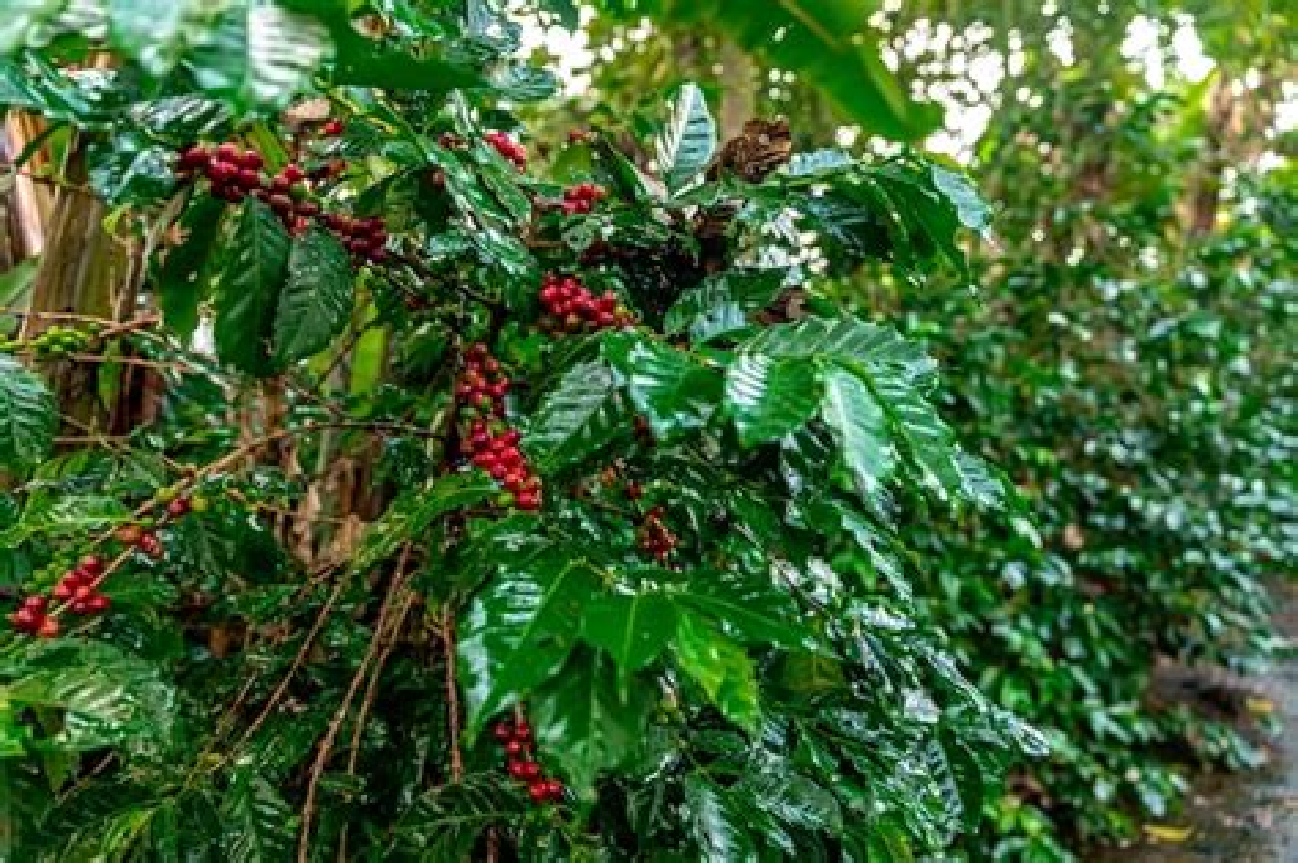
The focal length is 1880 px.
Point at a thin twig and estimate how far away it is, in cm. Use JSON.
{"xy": [297, 661], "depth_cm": 129.4}
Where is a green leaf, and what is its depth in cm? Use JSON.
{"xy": [521, 631], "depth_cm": 95.4}
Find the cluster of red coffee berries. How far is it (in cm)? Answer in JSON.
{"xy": [283, 193], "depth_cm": 116.4}
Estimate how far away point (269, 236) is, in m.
1.16
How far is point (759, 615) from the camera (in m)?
1.00
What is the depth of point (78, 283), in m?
1.55
